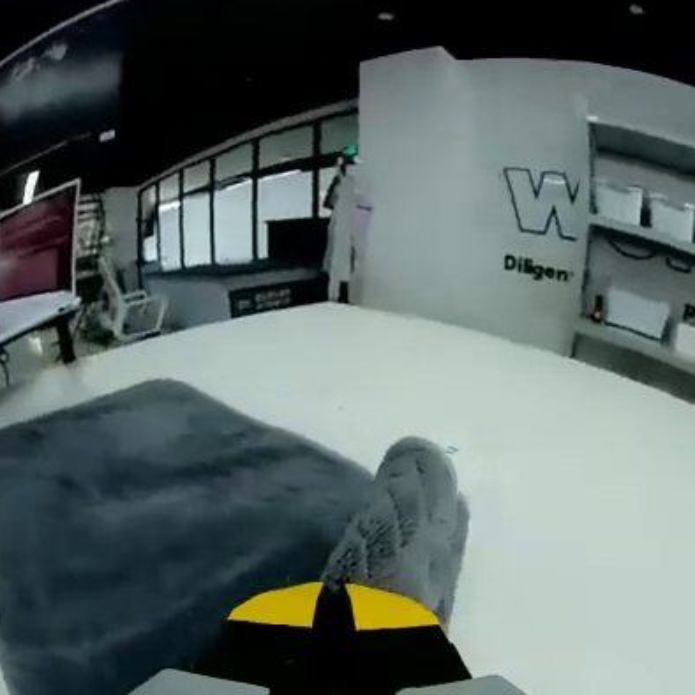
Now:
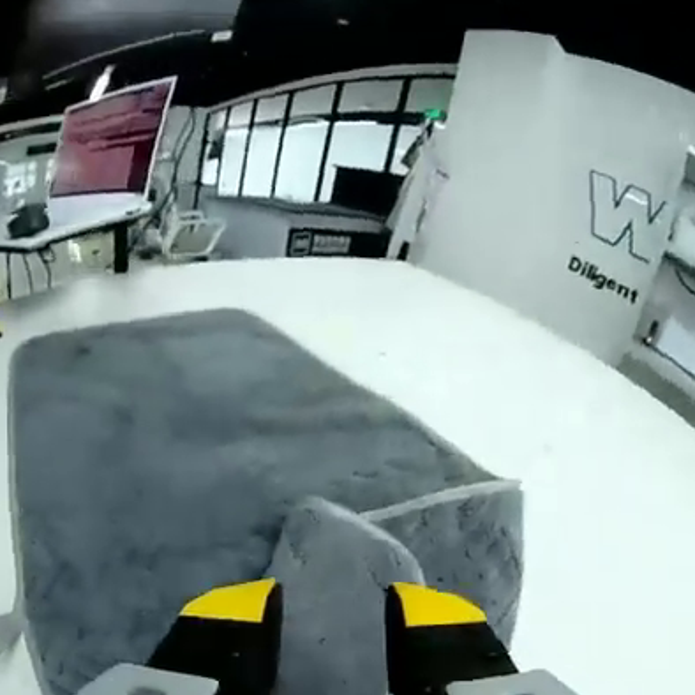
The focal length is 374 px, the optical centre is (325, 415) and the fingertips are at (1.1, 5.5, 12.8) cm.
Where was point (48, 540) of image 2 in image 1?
[19, 589]
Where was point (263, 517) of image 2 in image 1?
[188, 549]
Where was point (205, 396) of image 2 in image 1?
[137, 457]
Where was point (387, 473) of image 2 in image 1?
[286, 495]
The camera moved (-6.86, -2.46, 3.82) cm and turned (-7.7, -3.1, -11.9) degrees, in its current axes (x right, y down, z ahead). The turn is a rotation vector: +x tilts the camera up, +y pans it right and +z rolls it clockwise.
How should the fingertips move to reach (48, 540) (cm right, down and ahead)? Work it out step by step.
In image 1: (19, 589)
Lens distortion: too large to triangulate
Depth ≈ 17.3 cm
Right of the camera ≈ -17.1 cm
Down from the camera ≈ 7.7 cm
From the fingertips = (right, down, depth) − fingertips = (-17.1, 7.7, 17.3) − (1.1, 5.5, 12.8) = (-18.2, 2.2, 4.5) cm
Between the fingers? no
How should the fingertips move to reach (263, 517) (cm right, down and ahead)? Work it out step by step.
In image 1: (188, 549)
Lens distortion: too large to triangulate
Depth ≈ 22.7 cm
Right of the camera ≈ -3.9 cm
Down from the camera ≈ 6.4 cm
From the fingertips = (right, down, depth) − fingertips = (-3.9, 6.4, 22.7) − (1.1, 5.5, 12.8) = (-5.0, 0.9, 9.9) cm
Between the fingers? no
